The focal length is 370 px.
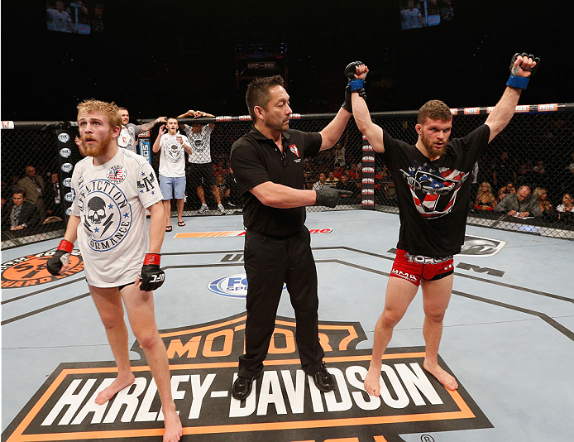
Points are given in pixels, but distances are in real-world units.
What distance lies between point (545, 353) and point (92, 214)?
2.81 meters

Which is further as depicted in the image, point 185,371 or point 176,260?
point 176,260

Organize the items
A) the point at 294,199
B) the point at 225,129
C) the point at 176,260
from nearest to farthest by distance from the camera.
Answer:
the point at 294,199 < the point at 176,260 < the point at 225,129

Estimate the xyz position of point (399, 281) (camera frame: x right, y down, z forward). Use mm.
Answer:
(611, 324, 2025)

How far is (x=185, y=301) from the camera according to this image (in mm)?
3297

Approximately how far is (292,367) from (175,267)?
225 centimetres

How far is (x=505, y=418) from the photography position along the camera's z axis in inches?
73.7

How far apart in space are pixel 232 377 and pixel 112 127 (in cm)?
155

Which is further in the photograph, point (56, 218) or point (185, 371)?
point (56, 218)

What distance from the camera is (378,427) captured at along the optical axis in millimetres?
1843

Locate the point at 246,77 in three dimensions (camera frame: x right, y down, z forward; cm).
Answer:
(-150, -526, 1371)

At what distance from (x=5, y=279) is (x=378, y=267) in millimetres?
3905

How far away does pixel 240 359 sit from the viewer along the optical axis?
2.17 meters

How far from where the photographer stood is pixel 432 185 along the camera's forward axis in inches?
74.7

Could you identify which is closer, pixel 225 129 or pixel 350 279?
pixel 350 279

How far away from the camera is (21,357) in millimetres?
2486

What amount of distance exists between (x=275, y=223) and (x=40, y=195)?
18.6 ft

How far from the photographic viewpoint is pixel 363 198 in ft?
23.2

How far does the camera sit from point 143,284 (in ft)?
5.60

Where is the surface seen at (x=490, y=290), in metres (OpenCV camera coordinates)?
(1.83, 0.63, 3.35)

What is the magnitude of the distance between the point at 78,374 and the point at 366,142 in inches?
221

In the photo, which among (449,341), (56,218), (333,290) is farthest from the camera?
(56,218)

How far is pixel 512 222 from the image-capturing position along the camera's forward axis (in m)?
5.62
